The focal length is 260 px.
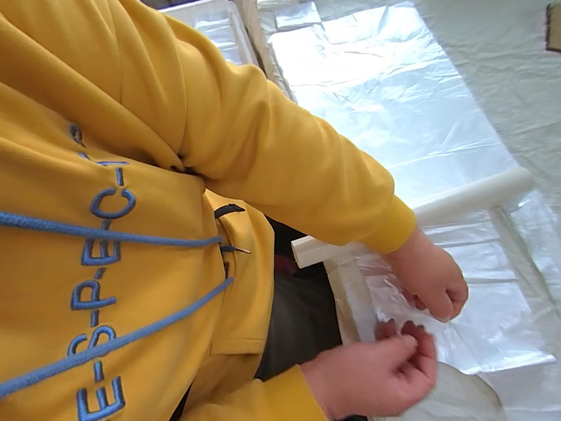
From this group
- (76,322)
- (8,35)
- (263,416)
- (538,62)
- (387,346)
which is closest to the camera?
(8,35)

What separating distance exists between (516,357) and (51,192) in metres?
0.479

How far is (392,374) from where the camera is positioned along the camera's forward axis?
260 mm

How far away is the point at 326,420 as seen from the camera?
252 mm

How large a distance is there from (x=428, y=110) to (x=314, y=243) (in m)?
0.319

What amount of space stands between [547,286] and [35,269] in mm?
545

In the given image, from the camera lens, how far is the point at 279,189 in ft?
0.813

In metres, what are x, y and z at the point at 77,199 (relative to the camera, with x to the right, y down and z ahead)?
(-0.110, -0.006, 0.139)

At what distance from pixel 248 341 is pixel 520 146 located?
533 millimetres

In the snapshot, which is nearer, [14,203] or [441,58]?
[14,203]

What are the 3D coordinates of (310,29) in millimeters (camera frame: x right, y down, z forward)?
(60, -364, 518)

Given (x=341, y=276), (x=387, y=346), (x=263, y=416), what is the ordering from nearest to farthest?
(x=263, y=416)
(x=387, y=346)
(x=341, y=276)

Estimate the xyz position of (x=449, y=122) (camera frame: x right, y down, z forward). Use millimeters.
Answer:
(286, -149, 434)

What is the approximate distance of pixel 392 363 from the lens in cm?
26.2

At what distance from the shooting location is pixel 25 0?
0.407 ft

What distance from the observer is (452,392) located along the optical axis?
0.316 metres

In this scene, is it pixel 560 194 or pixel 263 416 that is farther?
pixel 560 194

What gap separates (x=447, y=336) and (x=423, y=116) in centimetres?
34.6

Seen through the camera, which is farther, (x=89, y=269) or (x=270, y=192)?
(x=270, y=192)

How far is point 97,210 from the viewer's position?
0.152m

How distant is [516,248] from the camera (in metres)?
0.371

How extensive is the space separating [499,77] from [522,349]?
0.457 m

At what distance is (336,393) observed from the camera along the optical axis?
10.09 inches
